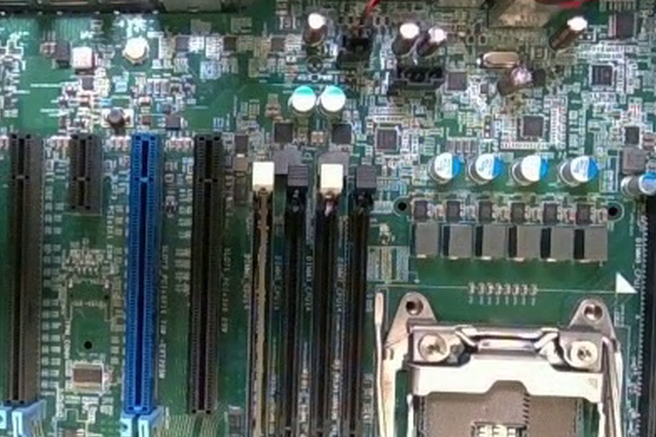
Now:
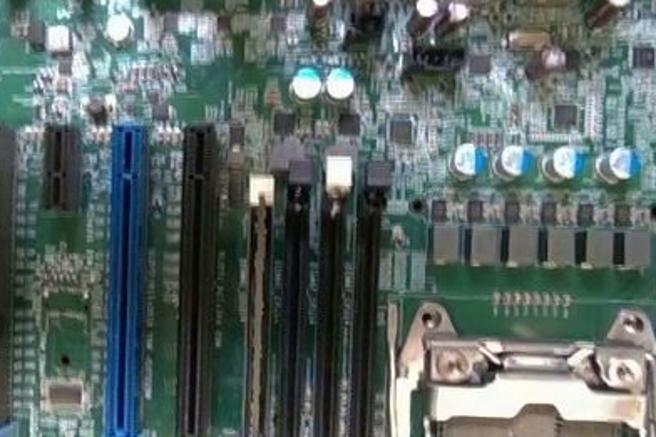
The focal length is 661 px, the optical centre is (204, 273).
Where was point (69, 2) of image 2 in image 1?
[91, 24]
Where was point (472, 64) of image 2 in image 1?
[450, 80]
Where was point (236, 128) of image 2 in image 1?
[241, 136]
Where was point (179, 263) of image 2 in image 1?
[190, 257]
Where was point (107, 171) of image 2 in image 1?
[126, 175]
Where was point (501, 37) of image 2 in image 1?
[476, 56]
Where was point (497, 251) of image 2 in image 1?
[472, 246]
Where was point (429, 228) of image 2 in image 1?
[412, 226]
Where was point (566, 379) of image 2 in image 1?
[533, 359]
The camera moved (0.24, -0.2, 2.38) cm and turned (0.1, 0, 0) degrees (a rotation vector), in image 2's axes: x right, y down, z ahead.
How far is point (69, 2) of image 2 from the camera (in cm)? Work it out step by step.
Same point in image 1: (91, 24)
Lens distortion: small
With the camera's turn undone = (91, 24) rotated by (-0.1, 0, 0) degrees = (91, 25)
Disparity in y = 25 - 2 = 23 px
Pixels from centre = 25 - 273 = -248 px
Depth = (focal length · move down - pixels from centre · move ahead) / disparity = (661 · (-0.2) - (-248) · 2.38) / 23 = (-132.2 - (-590.24)) / 23 = 458.04 / 23 = 19.9 cm
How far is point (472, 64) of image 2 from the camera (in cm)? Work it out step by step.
Same point in image 1: (450, 80)
Lens distortion: small
With the camera's turn undone = (450, 80) rotated by (-0.1, 0, 0) degrees = (450, 81)
Disparity in x = 450 - 472 = -22 px
Pixels from centre = 450 - 204 = 246 px
Depth = (focal length · move right - pixels from centre · move ahead) / disparity = (661 · 0.24 - 246 · 2.38) / (-22) = (158.64 - 585.48) / (-22) = -426.84 / (-22) = 19.4 cm
